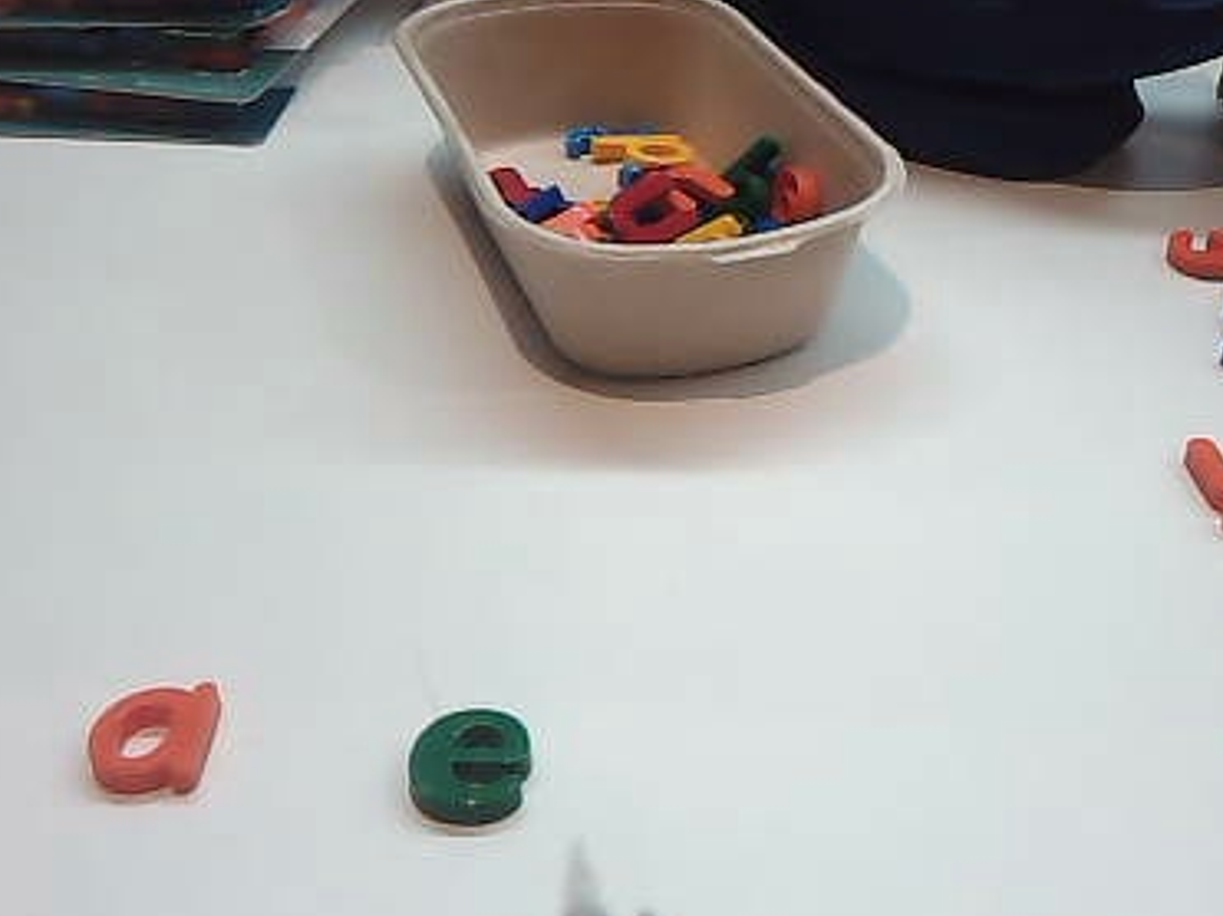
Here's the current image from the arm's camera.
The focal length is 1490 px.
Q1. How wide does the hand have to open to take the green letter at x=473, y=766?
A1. 2.3 centimeters

